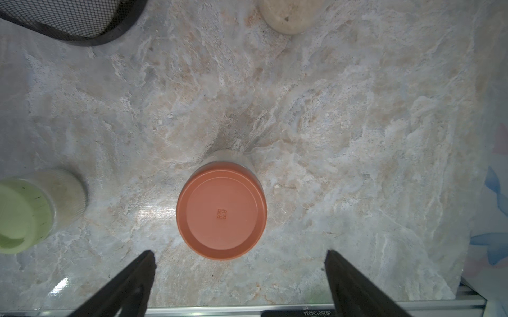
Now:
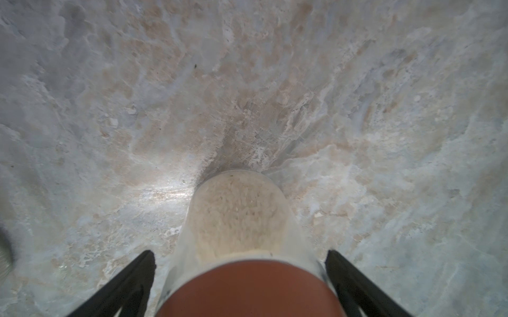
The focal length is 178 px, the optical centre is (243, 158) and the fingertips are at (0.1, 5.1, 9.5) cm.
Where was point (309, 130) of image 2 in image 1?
[266, 130]
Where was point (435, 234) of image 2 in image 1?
[361, 208]
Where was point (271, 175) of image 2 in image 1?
[245, 156]
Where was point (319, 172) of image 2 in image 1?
[274, 157]
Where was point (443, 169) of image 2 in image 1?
[354, 159]
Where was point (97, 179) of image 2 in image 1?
[145, 154]
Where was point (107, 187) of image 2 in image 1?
[150, 159]
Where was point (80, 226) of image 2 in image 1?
[130, 184]
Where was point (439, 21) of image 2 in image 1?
[330, 76]
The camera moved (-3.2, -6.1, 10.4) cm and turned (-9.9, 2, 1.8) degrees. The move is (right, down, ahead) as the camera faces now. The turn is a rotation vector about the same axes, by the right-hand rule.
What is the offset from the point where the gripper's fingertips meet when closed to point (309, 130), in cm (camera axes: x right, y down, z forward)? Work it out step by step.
Match in image 1: (266, 130)
Lens distortion: small
With the camera's turn undone = (266, 130) rotated by (9.9, -2, -1.8) degrees = (259, 97)
Shift in x = 259 - 309 = -50 px
Pixels from centre = 259 - 243 = 16 px
Depth = (focal length * move right - pixels from centre * move ahead) / shift = (178 * (-3.2) - 16 * 10.4) / (-50) = (-569.6 - 166.4) / (-50) = -736 / (-50) = 14.7 cm
Right of the camera = (x - centre x) * depth / focal length = (309 - 243) * 14.7 / 178 = 5.5 cm
Down from the camera = (y - centre y) * depth / focal length = (130 - 158) * 14.7 / 178 = -2.3 cm
Offset = (right, down, depth) - fingertips = (5.5, -2.3, 14.7) - (0.1, 5.1, 9.5) = (5.4, -7.4, 5.2) cm
Between the fingers? no
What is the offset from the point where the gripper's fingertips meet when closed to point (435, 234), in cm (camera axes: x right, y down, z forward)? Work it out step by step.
Match in image 1: (361, 208)
Lens distortion: small
With the camera's turn undone = (361, 208) rotated by (9.9, -2, -1.8) degrees = (350, 172)
Shift in x = 350 - 435 = -85 px
Pixels from centre = 350 - 243 = 107 px
Depth = (focal length * move right - pixels from centre * move ahead) / shift = (178 * (-3.2) - 107 * 10.4) / (-85) = (-569.6 - 1112.8) / (-85) = -1682.4 / (-85) = 19.8 cm
Right of the camera: about 21.5 cm
Down from the camera: about 7.9 cm
Offset = (right, down, depth) - fingertips = (21.5, 7.9, 19.8) - (0.1, 5.1, 9.5) = (21.4, 2.8, 10.3) cm
Between the fingers? no
